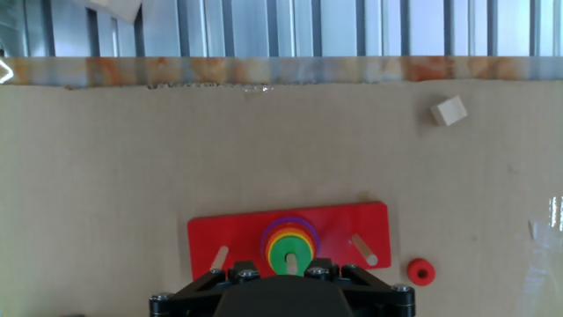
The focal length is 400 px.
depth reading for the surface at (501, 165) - 36.8 cm
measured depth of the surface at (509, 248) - 37.5 cm
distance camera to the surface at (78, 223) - 36.3 cm
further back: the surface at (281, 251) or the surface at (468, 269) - the surface at (468, 269)
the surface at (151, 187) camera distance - 36.2 cm
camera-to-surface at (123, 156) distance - 35.9 cm
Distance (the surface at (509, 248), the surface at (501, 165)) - 7.9 cm
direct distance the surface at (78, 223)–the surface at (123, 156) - 7.4 cm
